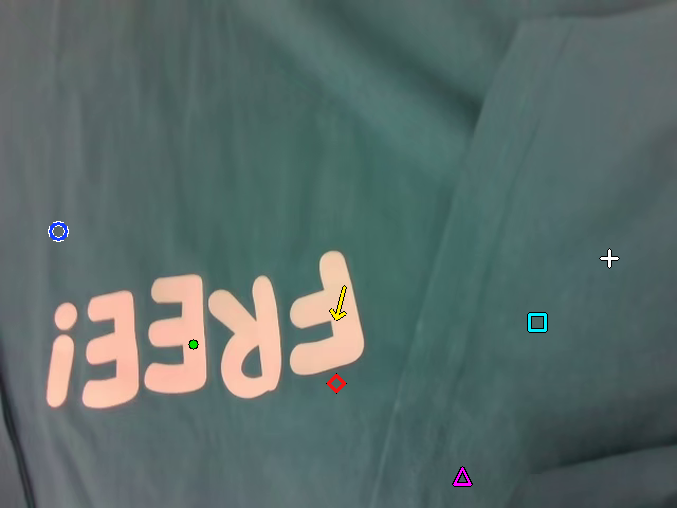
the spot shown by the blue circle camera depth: 34.7 cm
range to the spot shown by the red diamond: 25.9 cm
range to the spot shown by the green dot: 29.5 cm
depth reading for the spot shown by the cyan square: 22.7 cm
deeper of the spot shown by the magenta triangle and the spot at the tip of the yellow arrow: the spot at the tip of the yellow arrow
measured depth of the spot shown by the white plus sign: 21.7 cm
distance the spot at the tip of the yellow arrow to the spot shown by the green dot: 7.4 cm
